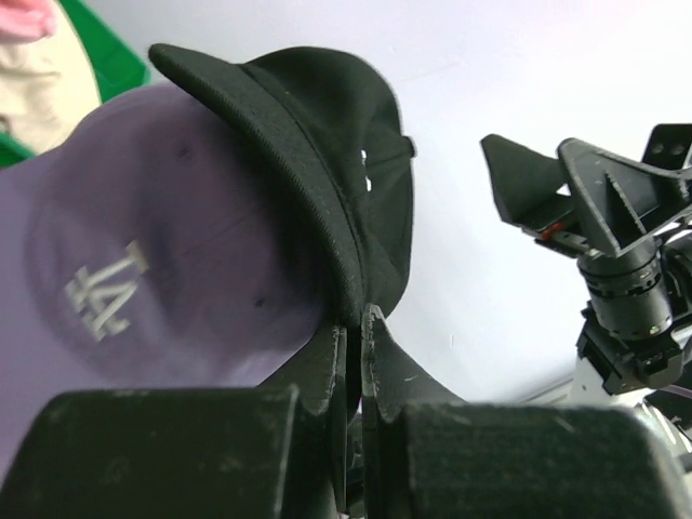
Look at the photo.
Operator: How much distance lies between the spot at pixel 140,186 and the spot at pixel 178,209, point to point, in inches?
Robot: 0.8 in.
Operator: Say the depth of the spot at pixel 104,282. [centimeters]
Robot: 18.6 cm.
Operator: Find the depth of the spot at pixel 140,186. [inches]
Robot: 7.2 in.
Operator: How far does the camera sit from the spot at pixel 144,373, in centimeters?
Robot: 18.1 cm.
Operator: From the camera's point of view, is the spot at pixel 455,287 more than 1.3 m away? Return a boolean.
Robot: False
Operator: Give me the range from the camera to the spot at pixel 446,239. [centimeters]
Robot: 70.9 cm.
